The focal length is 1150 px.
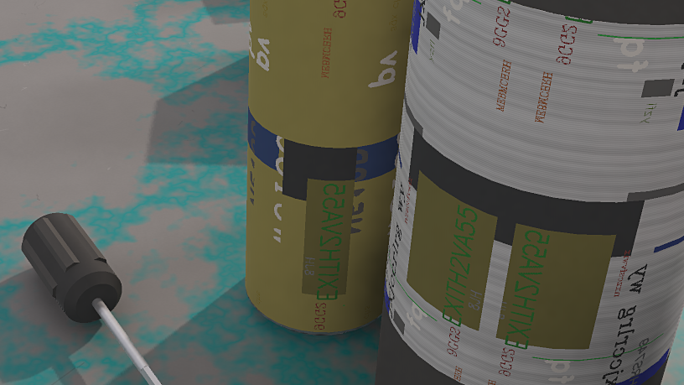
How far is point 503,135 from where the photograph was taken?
27.5 cm

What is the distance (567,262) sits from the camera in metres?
0.289

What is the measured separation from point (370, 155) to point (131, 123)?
18.1cm

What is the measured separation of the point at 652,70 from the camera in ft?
0.849

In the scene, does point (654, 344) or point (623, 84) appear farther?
point (654, 344)

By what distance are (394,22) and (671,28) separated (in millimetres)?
96

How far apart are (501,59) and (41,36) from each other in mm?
353

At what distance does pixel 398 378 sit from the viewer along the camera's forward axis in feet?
1.127

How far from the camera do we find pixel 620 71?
0.847 ft

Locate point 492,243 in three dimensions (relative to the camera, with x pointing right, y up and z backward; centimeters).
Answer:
(3.8, -1.3, -29.3)

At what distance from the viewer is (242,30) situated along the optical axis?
0.582m

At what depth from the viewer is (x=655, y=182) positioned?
278 millimetres

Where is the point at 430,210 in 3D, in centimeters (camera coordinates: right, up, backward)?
(2.3, -0.5, -30.4)

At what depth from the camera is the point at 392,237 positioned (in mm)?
333

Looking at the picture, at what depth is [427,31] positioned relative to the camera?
0.285m

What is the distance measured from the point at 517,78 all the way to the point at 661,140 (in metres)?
0.038

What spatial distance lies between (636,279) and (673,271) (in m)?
0.014

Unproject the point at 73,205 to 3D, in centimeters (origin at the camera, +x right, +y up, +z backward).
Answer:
(-10.5, -0.5, -44.8)

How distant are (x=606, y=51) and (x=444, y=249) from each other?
0.074 meters
